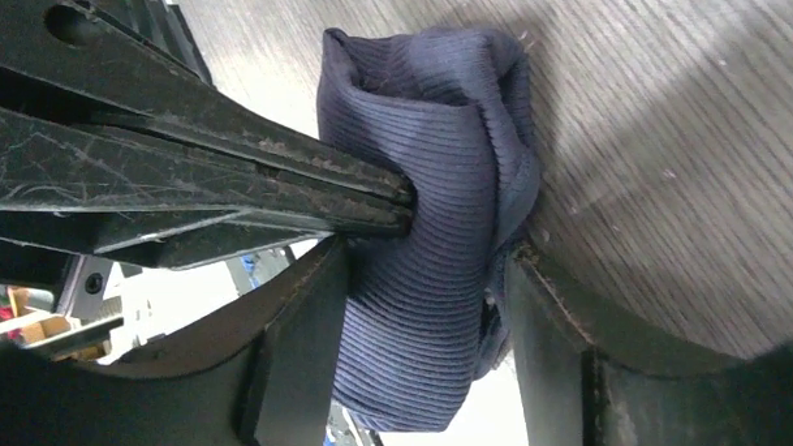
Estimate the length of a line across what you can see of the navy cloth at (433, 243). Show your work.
Physical span ~ 10.2 cm
Edges: (421, 32), (445, 427)
Apparent span = sqrt((445 - 421)**2 + (427 - 32)**2) = 396 px
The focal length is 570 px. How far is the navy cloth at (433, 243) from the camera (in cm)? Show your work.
Distance = focal length * physical span / apparent span = 570 * 10.2 / 396 = 14.7 cm
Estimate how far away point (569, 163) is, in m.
0.13
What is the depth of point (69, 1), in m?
0.11
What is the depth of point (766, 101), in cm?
9.3
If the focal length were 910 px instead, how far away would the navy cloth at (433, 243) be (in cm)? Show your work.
Distance = focal length * physical span / apparent span = 910 * 10.2 / 396 = 23.4 cm
